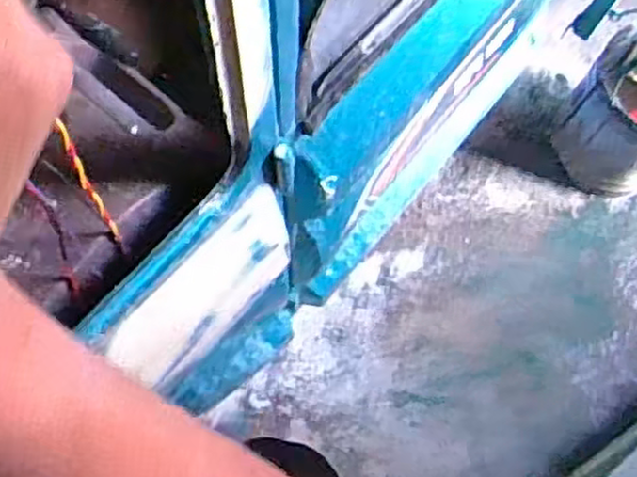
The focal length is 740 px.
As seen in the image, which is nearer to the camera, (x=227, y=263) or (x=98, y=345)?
(x=98, y=345)

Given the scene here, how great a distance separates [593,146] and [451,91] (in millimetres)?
711

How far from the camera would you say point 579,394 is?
1712mm

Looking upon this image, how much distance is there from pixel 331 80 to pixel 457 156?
3.763 feet

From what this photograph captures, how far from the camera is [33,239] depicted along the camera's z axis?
0.604m

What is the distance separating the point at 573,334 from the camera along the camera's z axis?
5.648 ft

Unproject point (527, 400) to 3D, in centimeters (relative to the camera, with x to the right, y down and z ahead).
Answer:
(46.2, 35.0, 173.5)

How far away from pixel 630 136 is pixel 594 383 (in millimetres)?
545

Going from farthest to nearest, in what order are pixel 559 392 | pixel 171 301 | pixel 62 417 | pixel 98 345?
1. pixel 559 392
2. pixel 171 301
3. pixel 98 345
4. pixel 62 417

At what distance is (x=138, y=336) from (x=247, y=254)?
12.9 cm

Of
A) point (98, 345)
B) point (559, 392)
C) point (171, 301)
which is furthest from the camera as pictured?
point (559, 392)

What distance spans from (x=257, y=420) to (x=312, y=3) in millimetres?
1200

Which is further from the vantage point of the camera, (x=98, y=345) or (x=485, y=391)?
(x=485, y=391)

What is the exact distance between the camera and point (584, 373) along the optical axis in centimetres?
170.6

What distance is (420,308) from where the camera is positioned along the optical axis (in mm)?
1709

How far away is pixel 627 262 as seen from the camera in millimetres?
1724

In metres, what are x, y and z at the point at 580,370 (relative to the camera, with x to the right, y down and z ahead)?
(0.574, 0.280, 1.712)

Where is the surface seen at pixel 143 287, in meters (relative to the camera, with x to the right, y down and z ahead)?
(-0.148, 0.038, 0.628)

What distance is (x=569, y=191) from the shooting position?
5.765ft

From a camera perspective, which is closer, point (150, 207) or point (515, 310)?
point (150, 207)

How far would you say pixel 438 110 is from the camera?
3.436 feet

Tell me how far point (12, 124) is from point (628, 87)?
1.614 metres

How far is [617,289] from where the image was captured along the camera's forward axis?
5.649 feet
